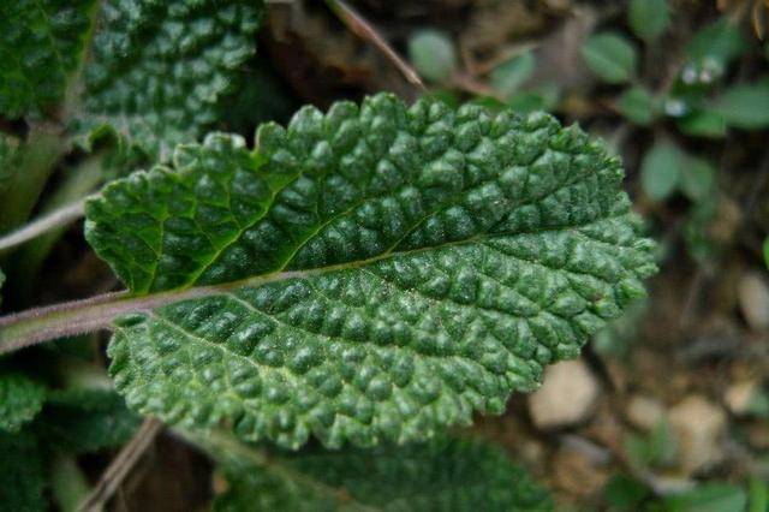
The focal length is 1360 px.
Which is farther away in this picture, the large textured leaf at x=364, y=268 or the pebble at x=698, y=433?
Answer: the pebble
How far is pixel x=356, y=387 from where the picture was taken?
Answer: roughly 153 mm
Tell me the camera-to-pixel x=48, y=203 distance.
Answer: roughly 181 mm
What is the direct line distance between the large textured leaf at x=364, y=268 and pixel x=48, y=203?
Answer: roughly 49 mm
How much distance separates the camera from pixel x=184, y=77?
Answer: roughly 171 mm
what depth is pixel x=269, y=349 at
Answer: roughly 155 mm
